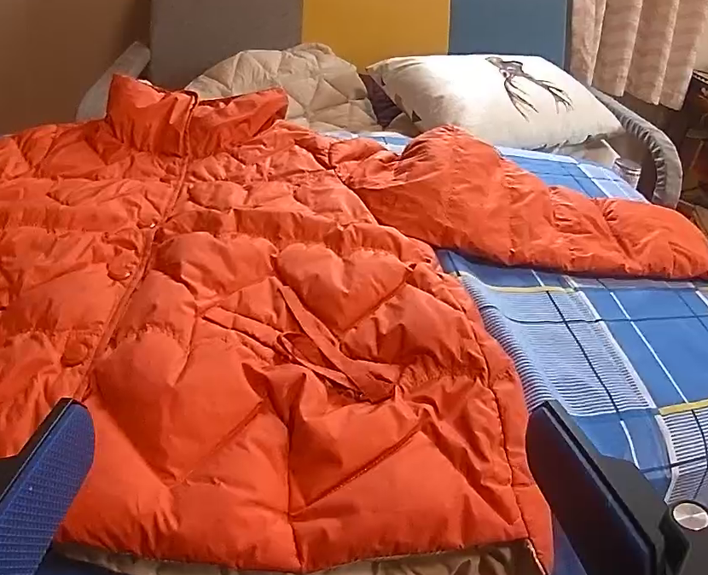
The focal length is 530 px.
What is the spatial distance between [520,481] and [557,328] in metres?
0.205

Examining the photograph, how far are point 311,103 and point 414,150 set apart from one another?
612mm

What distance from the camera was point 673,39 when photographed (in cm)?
135.1

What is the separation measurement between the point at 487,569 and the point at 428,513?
53 millimetres

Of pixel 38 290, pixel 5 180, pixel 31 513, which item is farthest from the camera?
pixel 5 180

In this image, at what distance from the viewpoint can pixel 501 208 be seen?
461 mm

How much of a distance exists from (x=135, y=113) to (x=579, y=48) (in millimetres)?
1299

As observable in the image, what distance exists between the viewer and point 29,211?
37.9 centimetres

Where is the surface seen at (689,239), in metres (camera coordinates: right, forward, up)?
(0.368, 0.491, 0.047)

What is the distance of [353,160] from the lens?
21.04 inches

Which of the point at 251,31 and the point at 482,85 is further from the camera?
the point at 251,31

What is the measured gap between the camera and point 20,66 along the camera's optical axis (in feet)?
4.340

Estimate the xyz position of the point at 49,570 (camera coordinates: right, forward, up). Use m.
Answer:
(-0.149, 0.205, -0.146)

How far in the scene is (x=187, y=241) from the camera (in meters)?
0.354

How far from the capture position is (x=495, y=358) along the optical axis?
29.4 cm

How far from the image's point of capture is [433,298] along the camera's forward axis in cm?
33.1

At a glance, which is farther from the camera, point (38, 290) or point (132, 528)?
point (38, 290)

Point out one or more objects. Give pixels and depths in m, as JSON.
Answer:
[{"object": "blue checked bed", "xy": [652, 336], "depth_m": 0.420}, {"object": "pillow", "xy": [493, 97], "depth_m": 0.943}]
